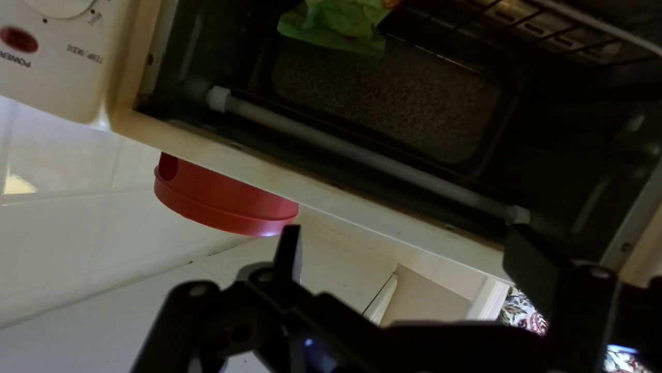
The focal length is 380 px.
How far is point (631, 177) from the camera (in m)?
0.213
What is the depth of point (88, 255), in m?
0.449
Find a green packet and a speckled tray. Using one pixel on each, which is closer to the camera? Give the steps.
Green packet: at (334, 24), depth ≈ 26.1 cm
Speckled tray: at (407, 95), depth ≈ 39.9 cm
Comparison: 26.1 < 39.9
Answer: green packet
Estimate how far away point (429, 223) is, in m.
0.198
